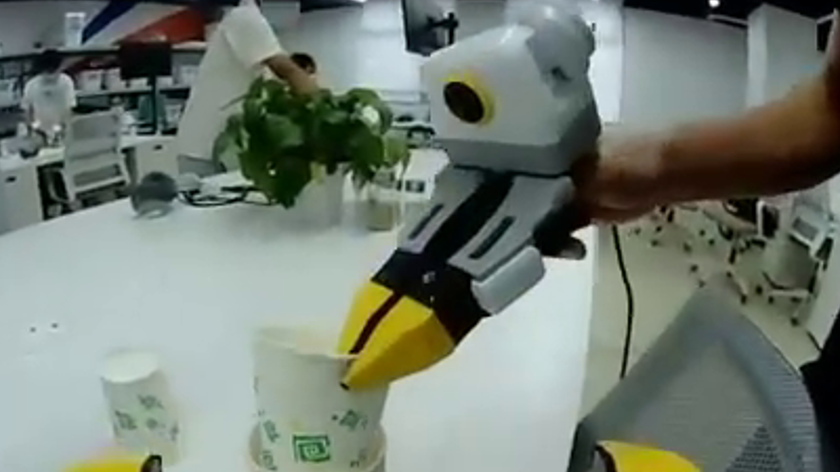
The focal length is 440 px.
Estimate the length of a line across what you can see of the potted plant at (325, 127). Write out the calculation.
Real span: about 28.9 cm
Edge pixels: (268, 196), (358, 88)
Apparent span = sqrt((358 - 268)^2 + (196 - 88)^2) = 141 px
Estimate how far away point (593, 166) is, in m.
0.207
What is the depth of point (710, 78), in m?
3.949
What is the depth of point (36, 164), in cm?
222.2
